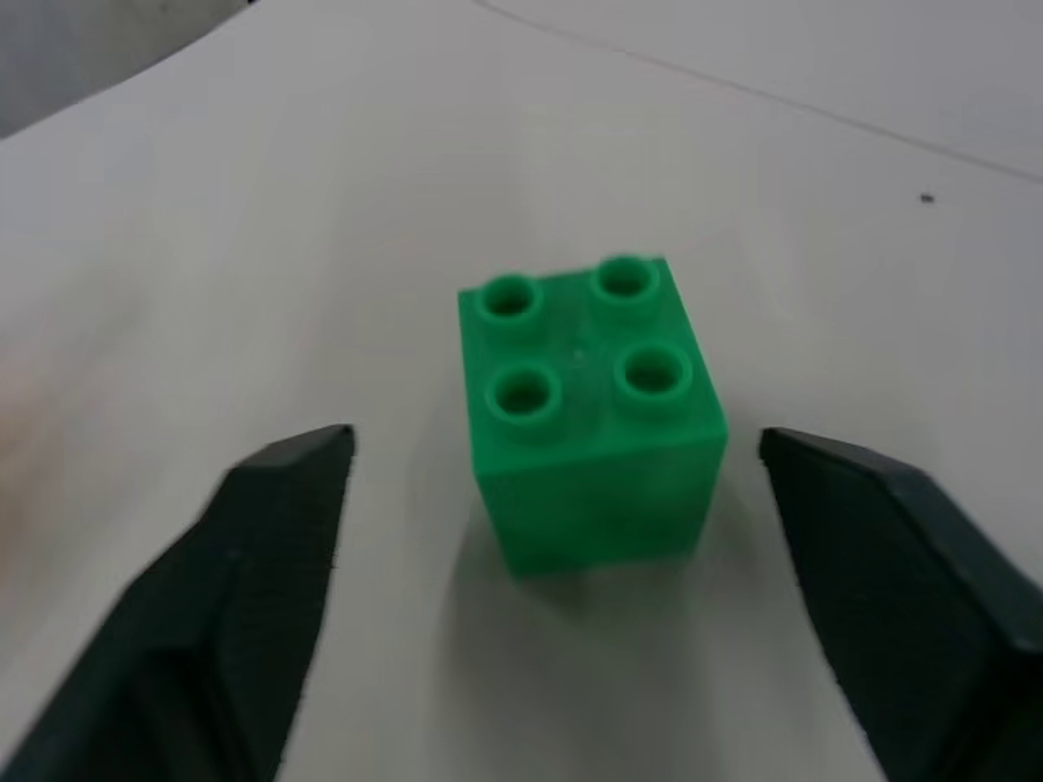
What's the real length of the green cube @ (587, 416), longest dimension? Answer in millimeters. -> 48 millimeters
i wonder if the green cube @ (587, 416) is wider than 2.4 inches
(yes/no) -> No
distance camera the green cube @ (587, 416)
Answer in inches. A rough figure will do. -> 3 inches
